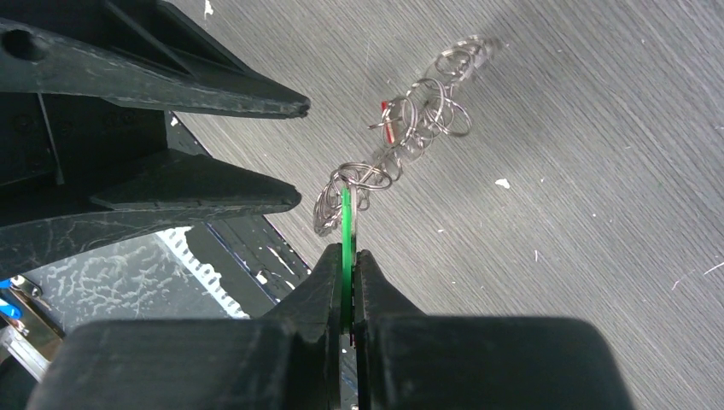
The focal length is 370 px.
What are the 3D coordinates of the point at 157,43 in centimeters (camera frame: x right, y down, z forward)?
(-7.0, -5.8, 12.7)

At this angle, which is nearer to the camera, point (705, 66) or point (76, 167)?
point (76, 167)

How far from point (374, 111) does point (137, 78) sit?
20.3cm

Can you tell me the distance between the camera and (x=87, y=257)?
0.463m

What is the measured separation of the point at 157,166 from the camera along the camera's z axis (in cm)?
15.7

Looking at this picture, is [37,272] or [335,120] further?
[37,272]

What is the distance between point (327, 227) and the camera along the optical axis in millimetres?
337

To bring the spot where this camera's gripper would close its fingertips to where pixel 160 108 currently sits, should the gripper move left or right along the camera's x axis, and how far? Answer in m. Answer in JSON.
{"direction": "left", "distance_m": 0.060}

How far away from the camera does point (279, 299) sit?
388mm

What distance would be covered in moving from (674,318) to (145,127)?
0.371 metres

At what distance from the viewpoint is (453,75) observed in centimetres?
26.5

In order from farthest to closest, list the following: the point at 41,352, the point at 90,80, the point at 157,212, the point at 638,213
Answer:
the point at 41,352, the point at 638,213, the point at 157,212, the point at 90,80

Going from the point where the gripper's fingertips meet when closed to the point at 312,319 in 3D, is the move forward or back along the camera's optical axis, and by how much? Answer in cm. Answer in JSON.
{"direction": "back", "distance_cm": 7.3}

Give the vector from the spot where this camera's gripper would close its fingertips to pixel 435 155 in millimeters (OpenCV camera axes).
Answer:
(64, -60, 140)

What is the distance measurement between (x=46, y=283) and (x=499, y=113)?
616 millimetres

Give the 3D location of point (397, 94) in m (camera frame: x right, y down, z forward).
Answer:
(0.030, -0.088, 0.282)

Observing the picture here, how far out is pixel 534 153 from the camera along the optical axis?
26.6 cm

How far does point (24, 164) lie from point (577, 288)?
1.119 ft

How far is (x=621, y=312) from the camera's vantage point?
286 mm

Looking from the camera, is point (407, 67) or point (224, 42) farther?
point (224, 42)

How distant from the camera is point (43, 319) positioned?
1.748 ft

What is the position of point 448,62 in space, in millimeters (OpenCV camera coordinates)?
(65, -105, 263)

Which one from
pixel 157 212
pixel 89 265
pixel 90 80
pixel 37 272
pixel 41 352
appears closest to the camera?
pixel 90 80

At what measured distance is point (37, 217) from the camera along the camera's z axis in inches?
4.65

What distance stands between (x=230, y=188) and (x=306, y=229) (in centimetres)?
20.3

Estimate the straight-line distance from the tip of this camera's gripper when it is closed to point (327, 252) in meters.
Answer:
0.019

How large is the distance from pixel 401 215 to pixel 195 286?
0.260 meters
